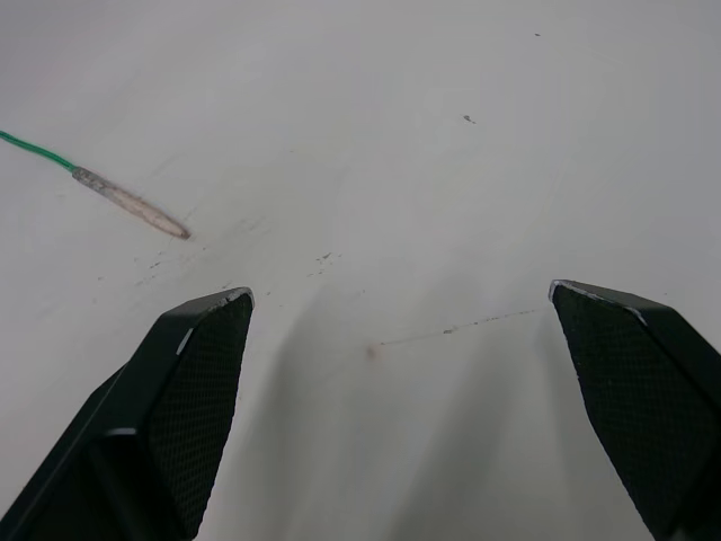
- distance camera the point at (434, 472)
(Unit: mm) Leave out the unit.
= 110
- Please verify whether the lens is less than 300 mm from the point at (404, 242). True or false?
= true
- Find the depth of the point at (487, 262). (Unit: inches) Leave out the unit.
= 5.5
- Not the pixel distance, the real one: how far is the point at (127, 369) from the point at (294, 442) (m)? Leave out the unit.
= 0.065
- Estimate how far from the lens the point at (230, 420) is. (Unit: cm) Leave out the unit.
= 8.9
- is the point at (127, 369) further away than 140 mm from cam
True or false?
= false
